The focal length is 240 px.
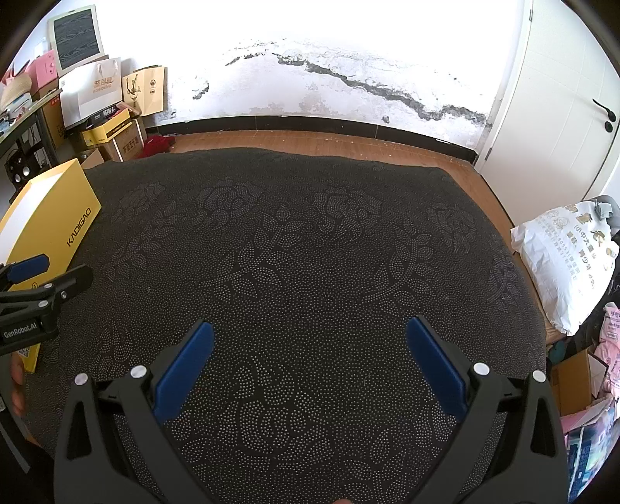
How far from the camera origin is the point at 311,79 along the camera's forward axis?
3.753 ft

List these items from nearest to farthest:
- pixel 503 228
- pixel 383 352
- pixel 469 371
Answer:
pixel 469 371
pixel 383 352
pixel 503 228

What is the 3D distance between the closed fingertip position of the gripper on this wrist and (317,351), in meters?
0.08

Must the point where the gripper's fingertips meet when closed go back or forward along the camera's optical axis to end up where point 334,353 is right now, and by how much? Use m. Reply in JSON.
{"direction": "forward", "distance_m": 0.064}

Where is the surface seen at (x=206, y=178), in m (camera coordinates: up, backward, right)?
(0.119, -0.334, -0.164)

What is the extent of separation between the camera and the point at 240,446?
0.14 meters

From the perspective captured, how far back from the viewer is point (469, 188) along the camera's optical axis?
121.9 centimetres

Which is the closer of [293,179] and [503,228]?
[293,179]

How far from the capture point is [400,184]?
35.3 cm

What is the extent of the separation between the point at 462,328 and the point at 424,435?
0.12 metres

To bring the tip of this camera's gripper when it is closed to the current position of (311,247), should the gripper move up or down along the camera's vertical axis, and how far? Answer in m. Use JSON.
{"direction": "up", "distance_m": 0.043}

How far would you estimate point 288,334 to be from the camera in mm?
201

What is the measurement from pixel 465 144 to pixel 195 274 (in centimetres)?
187.6

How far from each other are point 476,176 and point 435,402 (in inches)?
68.08

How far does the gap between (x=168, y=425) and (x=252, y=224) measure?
0.781 ft

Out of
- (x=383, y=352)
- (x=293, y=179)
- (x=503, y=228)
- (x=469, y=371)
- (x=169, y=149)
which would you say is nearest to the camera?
(x=469, y=371)

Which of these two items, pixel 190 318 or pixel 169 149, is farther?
pixel 169 149

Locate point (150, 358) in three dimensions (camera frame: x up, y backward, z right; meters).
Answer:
(-0.098, -0.171, -0.153)

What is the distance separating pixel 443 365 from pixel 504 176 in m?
1.67

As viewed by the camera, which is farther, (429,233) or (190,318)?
(429,233)

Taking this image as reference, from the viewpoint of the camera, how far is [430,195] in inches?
13.59

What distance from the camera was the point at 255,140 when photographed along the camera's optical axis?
4.337 feet

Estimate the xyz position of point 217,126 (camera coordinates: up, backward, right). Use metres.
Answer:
(0.878, -1.381, -0.648)

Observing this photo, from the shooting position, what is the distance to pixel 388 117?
4.279ft

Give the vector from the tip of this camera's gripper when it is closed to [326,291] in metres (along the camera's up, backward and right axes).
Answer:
(0.000, -0.101, 0.013)

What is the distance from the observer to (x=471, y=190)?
3.969 ft

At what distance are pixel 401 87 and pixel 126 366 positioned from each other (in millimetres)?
1671
